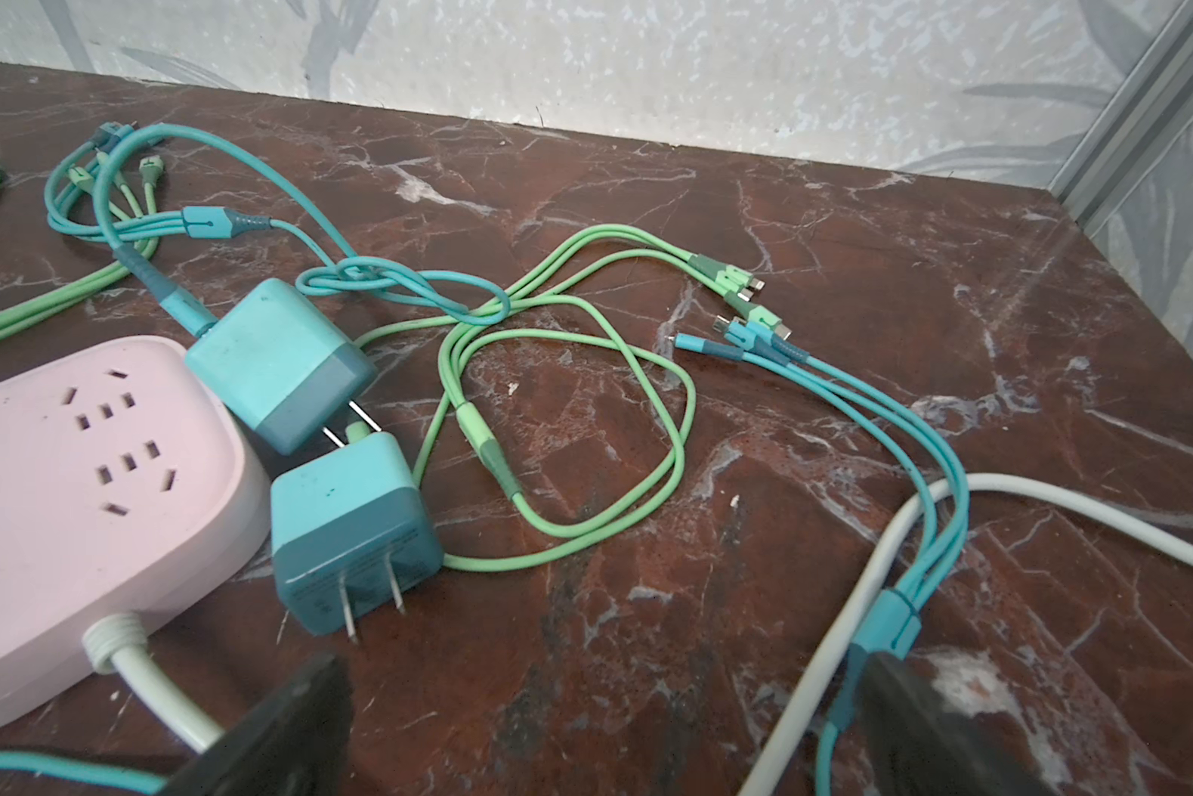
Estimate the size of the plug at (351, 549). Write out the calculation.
Real span ~ 4.8 cm
Endpoints: (310, 461), (378, 606)
Span in the image = sqrt((378 - 310)**2 + (606 - 461)**2) = 160 px
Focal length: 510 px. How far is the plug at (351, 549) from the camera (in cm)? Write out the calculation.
Distance from the camera = focal length * real span / span in the image = 510 * 4.8 / 160 = 15.3 cm
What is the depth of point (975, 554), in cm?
18.9
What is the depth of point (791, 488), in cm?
20.2
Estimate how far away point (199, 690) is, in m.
0.15
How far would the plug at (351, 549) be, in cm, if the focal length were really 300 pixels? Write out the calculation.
Distance from the camera = focal length * real span / span in the image = 300 * 4.8 / 160 = 9.0 cm
